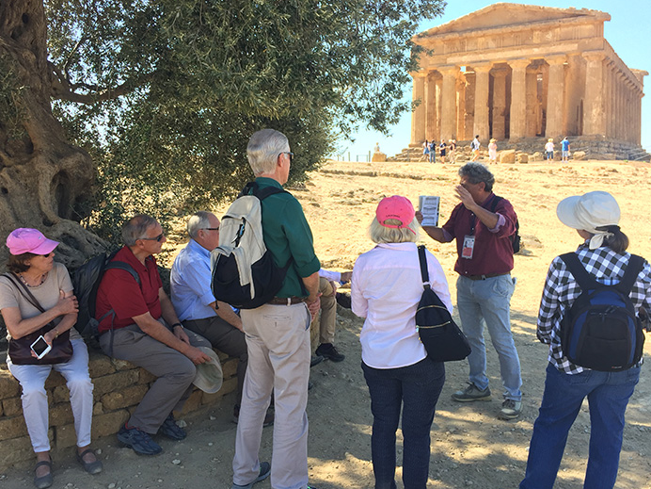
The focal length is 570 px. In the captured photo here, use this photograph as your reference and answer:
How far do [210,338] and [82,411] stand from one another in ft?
3.98

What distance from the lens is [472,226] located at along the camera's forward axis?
16.9ft

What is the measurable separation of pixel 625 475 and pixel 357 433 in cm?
202

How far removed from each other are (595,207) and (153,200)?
5.11m

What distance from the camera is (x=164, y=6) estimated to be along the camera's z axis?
5.27 metres

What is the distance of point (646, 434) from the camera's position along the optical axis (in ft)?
16.1

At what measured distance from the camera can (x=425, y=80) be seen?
43.2 metres

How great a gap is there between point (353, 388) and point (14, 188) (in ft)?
12.5

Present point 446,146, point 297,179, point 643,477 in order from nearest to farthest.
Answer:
point 643,477 < point 297,179 < point 446,146

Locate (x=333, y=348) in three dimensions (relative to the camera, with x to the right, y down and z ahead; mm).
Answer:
(89, 1149, 6346)

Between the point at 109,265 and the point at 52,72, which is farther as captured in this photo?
the point at 52,72

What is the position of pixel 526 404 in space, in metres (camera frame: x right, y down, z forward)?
(1.90, 1.51, 5.42)

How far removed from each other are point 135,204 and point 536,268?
886 cm

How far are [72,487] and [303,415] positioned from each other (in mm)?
1634

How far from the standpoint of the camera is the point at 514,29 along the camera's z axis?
3941 cm

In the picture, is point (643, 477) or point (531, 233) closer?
point (643, 477)

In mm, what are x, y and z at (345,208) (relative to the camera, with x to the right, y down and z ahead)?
(607, -1077, 17095)

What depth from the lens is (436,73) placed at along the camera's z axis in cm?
4390

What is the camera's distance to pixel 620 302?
3.19m

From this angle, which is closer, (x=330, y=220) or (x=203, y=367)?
(x=203, y=367)

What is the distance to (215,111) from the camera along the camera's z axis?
22.6 feet

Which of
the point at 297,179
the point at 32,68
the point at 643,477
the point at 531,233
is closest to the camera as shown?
the point at 643,477

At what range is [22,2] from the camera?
5814mm
